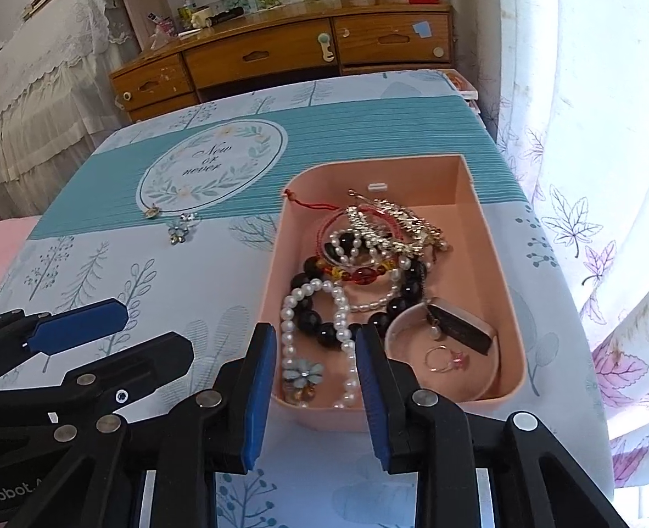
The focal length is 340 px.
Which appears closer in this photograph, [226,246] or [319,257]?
[319,257]

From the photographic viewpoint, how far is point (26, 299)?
0.942 feet

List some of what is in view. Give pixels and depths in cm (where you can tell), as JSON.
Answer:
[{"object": "table", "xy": [91, 260], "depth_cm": 30.5}, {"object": "red cord", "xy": [308, 205]}, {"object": "pink tray", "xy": [475, 265], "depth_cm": 20.8}]

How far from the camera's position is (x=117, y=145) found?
519 millimetres

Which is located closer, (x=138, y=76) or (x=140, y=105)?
(x=138, y=76)

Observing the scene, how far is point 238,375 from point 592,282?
1.681 feet

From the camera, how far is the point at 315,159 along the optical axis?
341 millimetres

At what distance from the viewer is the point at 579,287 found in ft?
1.327

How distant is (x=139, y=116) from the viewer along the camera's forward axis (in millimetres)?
1053

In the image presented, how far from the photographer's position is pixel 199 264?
270mm

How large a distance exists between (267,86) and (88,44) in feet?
2.707

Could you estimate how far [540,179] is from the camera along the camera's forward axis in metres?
0.416

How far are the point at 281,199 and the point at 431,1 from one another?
848mm

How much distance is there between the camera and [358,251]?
23.5 centimetres

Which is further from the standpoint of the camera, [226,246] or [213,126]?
[213,126]

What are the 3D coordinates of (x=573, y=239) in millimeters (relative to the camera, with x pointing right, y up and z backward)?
(356, 32, -383)

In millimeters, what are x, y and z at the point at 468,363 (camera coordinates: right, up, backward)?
(82, -57, -174)

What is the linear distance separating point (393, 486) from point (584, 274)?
439 millimetres
